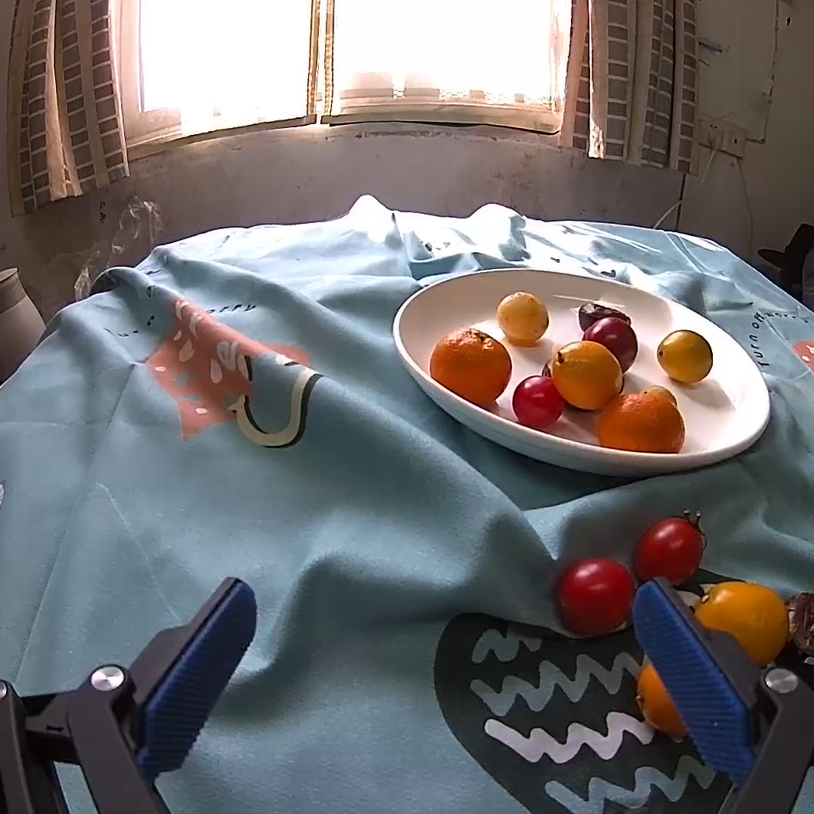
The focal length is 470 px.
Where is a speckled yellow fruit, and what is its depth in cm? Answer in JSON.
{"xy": [521, 314], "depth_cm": 31.5}
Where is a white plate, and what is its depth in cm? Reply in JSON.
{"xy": [726, 411], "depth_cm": 27.1}
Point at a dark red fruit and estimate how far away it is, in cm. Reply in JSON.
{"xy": [594, 588], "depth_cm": 16.1}
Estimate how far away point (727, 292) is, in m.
0.42
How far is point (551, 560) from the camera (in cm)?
16.8
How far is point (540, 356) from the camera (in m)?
0.32
